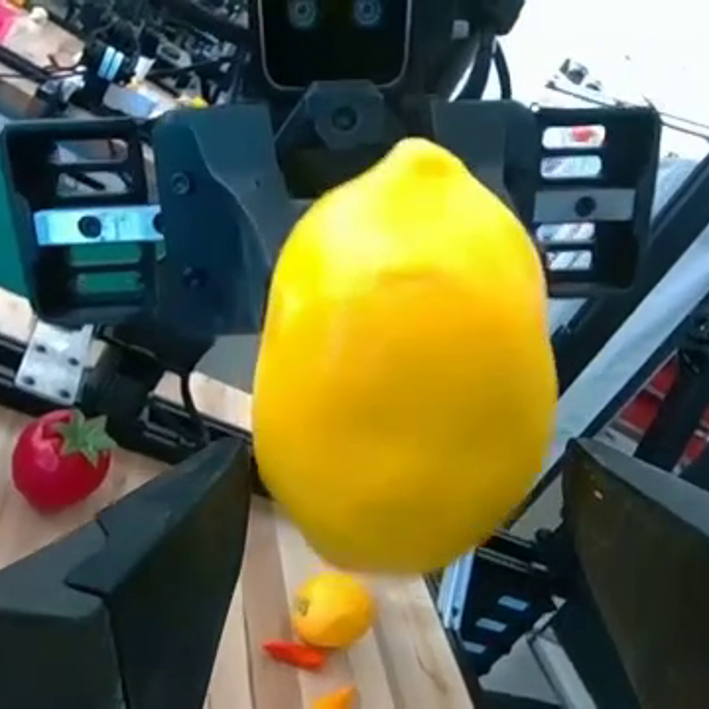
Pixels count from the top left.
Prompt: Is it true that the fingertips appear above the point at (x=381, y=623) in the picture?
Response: Yes

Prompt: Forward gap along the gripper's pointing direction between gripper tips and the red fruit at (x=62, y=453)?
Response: 29.9cm

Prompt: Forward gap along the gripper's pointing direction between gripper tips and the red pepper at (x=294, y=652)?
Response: 27.7cm

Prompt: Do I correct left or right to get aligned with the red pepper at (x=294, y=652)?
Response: Left

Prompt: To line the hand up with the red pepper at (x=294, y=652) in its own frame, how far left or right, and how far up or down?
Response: Left 5.8cm, down 31.4cm

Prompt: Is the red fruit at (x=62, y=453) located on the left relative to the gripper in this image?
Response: Yes

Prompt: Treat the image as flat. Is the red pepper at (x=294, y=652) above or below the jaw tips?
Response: Below

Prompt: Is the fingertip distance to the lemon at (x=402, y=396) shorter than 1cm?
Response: No

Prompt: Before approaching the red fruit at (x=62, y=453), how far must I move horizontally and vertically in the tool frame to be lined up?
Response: Left 21.8cm, down 15.8cm

